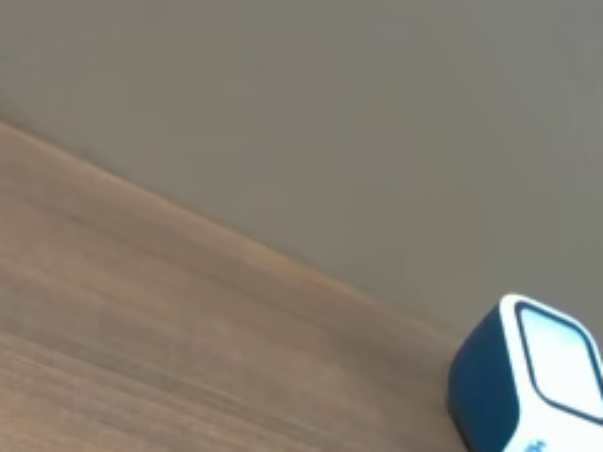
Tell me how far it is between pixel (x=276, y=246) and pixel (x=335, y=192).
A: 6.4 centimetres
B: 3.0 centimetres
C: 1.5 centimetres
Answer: A
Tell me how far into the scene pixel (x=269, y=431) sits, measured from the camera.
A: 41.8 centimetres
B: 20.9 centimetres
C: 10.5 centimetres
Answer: A
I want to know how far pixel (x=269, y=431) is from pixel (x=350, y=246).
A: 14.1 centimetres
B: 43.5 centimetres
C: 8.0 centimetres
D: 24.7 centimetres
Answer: D
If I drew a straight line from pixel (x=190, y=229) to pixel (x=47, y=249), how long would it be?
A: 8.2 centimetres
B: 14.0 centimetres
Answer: B
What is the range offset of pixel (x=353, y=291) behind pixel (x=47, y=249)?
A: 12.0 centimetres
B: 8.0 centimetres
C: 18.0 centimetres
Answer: C
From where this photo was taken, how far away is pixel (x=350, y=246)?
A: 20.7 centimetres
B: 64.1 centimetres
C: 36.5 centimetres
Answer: B
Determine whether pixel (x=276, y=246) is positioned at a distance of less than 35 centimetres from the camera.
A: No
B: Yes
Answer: A
